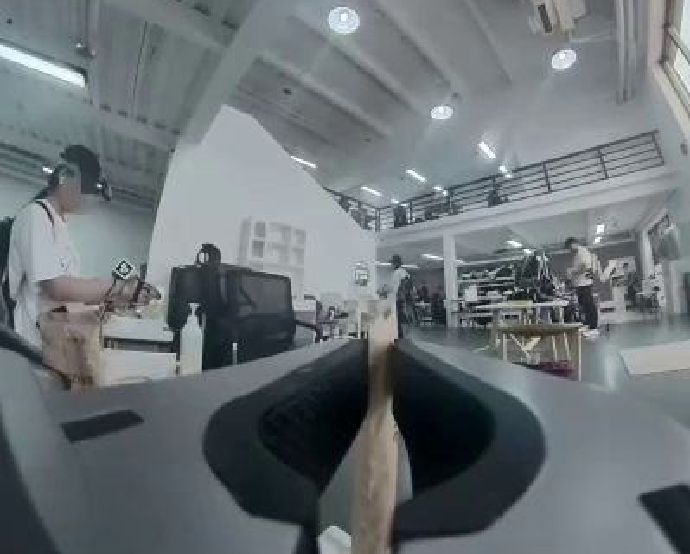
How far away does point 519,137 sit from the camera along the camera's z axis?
15.790ft

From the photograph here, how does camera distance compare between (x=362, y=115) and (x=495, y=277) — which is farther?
(x=362, y=115)

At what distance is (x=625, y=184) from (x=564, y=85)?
282.7cm

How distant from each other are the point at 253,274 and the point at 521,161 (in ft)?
20.361

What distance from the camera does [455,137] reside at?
6452 mm

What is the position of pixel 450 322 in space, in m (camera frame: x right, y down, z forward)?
(2.450, 1.161, 5.986)

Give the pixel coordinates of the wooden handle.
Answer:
(379, 464)

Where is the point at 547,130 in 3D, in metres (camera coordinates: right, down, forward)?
(4.630, -3.157, 4.237)

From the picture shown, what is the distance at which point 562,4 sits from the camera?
5.686ft

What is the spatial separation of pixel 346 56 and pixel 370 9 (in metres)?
1.363

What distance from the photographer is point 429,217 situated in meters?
7.014

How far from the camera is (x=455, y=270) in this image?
595.9 centimetres

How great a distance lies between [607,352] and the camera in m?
2.188

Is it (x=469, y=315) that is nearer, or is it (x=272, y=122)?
(x=469, y=315)

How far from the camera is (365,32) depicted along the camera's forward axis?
4.040 metres

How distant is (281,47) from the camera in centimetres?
453.0

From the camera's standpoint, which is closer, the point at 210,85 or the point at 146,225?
the point at 210,85

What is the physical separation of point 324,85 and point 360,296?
17.830ft
